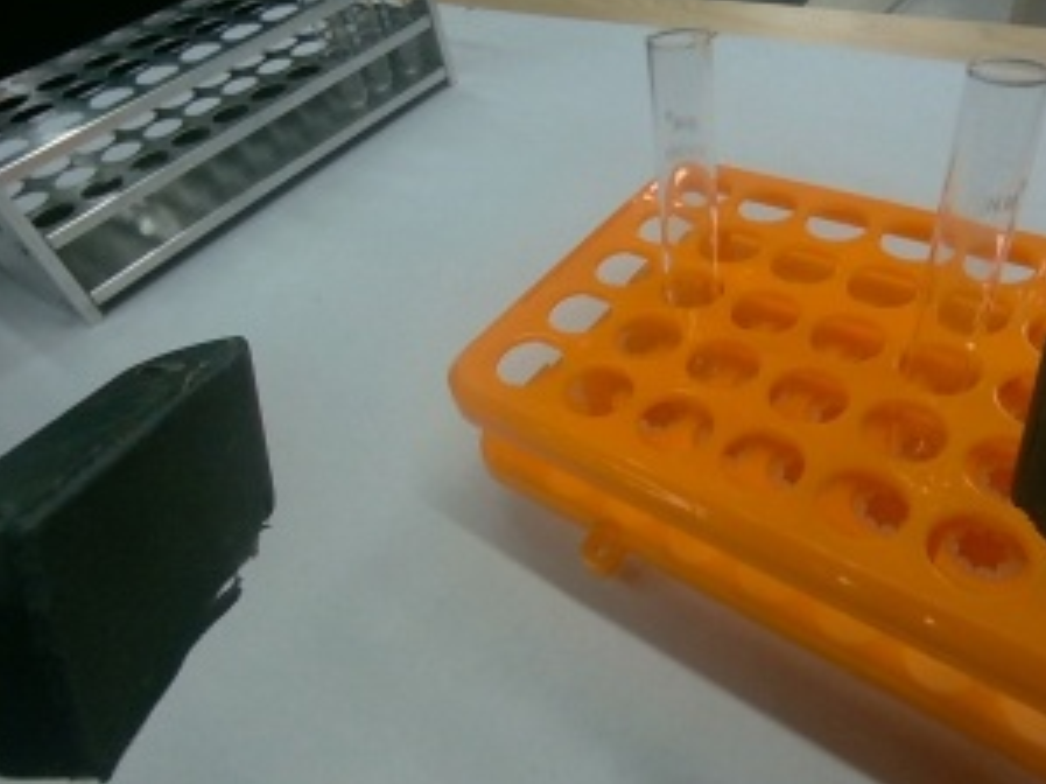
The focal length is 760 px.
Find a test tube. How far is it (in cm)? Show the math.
Location: (683, 96)
Opposite edges: (679, 29), (689, 305)
Span in pixels = sqrt((689 - 679)**2 + (305 - 29)**2) = 276 px
Physical span ~ 7.0 cm
Depth = focal length * physical span / span in pixels = 760 * 7.0 / 276 = 19.3 cm
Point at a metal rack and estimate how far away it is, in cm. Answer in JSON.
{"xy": [106, 155], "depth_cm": 32.5}
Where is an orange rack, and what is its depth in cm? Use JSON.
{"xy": [725, 428], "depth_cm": 17.2}
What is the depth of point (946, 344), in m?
0.181
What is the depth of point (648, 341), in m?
0.205
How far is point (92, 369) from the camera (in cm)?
30.9
